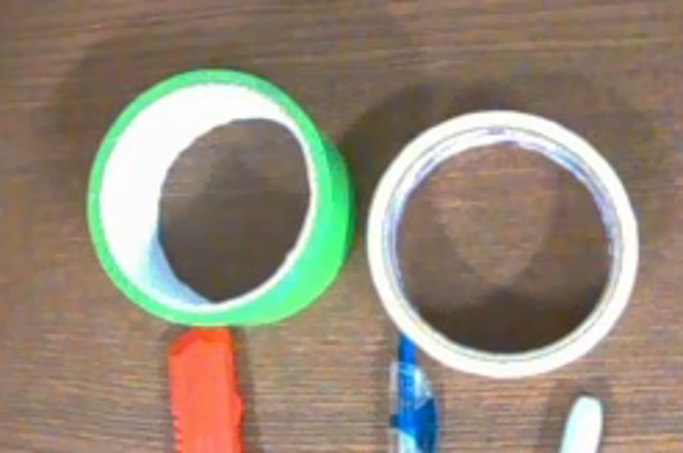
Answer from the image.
**Question:** If the white tape roll located at (482, 131) were moved halfway toward the green tape roll located at (206, 98), would it then be right of the green tape roll located at (206, 98) in the camera's view?
**Answer:** yes

**Question:** With x increasing rightward, is the step dx from the green tape roll located at (206, 98) to the image centre positive?
**Answer:** yes

**Question:** Does hugging the left side of the frame give more or less clearance from the white tape roll located at (482, 131) than hugging the right side?
**Answer:** more

